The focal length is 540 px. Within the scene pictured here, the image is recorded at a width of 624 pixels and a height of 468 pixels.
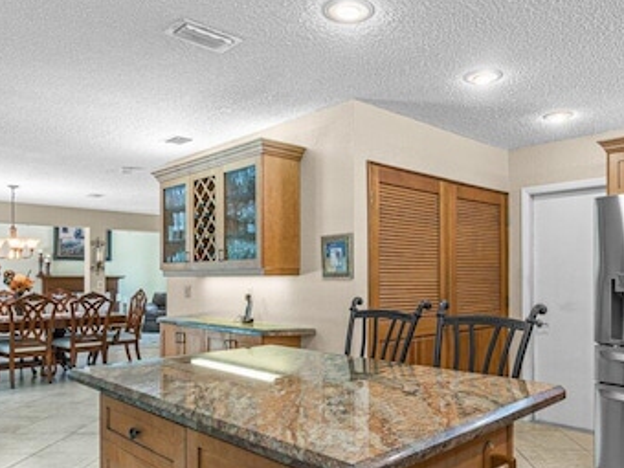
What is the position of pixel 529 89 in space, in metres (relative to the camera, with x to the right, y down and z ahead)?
(1.35, -0.89, 3.30)

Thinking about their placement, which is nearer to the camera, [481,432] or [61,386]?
[481,432]

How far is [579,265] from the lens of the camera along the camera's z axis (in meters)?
4.22

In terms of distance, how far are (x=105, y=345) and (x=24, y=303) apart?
0.97 metres

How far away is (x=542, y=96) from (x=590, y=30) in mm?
914

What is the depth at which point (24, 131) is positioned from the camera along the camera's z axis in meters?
4.78

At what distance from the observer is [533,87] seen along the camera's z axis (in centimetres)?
327

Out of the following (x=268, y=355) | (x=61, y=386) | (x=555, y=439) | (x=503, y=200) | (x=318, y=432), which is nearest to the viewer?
(x=318, y=432)

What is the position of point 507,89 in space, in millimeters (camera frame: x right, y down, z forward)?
(1216, -887, 3314)

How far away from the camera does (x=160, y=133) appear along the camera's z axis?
468 cm

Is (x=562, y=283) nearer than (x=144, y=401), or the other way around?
(x=144, y=401)

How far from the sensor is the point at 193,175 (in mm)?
4782

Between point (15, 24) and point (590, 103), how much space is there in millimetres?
3295

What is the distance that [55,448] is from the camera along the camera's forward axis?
4001 millimetres

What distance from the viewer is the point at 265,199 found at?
3.91m

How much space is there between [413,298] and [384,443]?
2.95 m

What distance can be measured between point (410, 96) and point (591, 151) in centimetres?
174

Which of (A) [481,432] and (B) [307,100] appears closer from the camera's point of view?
(A) [481,432]

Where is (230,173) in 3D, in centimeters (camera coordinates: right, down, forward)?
(-60, -45, 431)

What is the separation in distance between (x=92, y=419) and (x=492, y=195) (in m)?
3.96

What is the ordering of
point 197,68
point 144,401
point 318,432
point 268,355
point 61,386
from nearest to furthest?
point 318,432 < point 144,401 < point 268,355 < point 197,68 < point 61,386

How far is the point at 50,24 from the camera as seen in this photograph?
276 centimetres

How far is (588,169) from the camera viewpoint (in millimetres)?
4199
